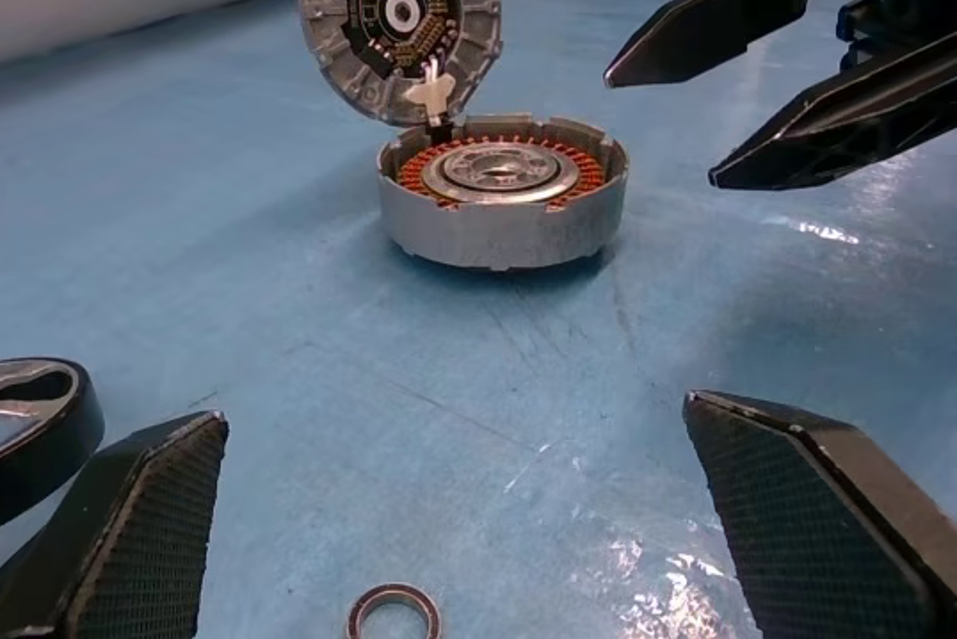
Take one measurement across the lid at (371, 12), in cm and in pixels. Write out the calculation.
Real size ≈ 8.2 cm
Endpoints: (303, 12), (498, 12)
Apparent size = 498 - 303 = 195 px
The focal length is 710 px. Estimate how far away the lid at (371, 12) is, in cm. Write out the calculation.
Distance from the camera = focal length · real size / apparent size = 710 · 8.2 / 195 = 29.9 cm
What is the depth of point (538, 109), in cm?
37.6
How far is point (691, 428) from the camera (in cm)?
10.2
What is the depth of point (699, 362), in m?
0.224
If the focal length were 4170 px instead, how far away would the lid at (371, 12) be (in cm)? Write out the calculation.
Distance from the camera = focal length · real size / apparent size = 4170 · 8.2 / 195 = 175.4 cm
